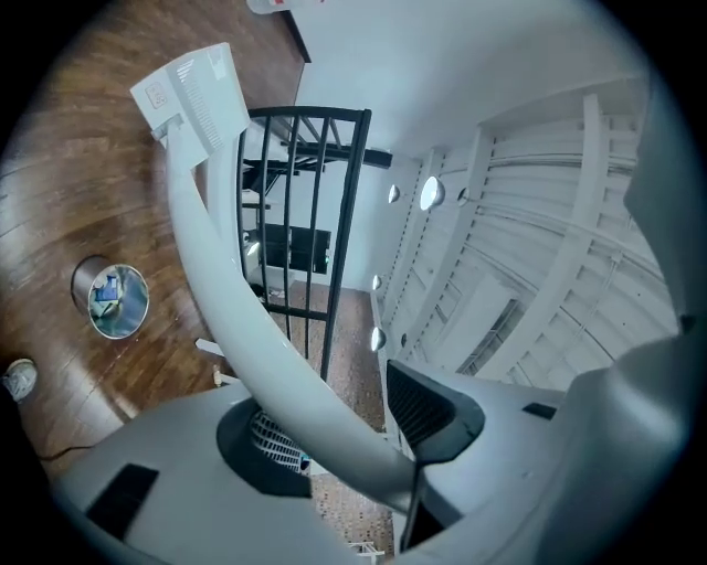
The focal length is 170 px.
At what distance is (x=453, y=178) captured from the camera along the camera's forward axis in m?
3.007

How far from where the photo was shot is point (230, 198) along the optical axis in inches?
38.01

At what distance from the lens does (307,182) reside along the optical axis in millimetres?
4660

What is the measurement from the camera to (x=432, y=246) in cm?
371.2

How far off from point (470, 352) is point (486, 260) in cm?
133.3

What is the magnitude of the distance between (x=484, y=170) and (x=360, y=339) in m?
4.742

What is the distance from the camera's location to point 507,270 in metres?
1.657

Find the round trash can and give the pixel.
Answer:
(112, 297)

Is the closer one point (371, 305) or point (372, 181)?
point (372, 181)

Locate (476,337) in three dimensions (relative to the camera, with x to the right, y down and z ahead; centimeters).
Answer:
(153.4, 72.1, 171.4)

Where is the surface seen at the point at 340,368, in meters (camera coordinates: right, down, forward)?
(-0.279, 2.180, 3.765)

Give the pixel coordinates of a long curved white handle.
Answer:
[249, 320]

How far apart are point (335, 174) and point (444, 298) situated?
4.553 meters

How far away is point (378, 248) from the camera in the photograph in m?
5.976

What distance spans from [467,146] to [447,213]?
5.043 feet

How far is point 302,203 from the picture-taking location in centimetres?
502.9

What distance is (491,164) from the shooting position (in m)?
1.841

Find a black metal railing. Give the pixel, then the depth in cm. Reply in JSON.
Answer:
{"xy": [298, 221], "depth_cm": 535.2}

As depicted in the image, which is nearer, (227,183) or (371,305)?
(227,183)

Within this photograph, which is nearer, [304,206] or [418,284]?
[418,284]
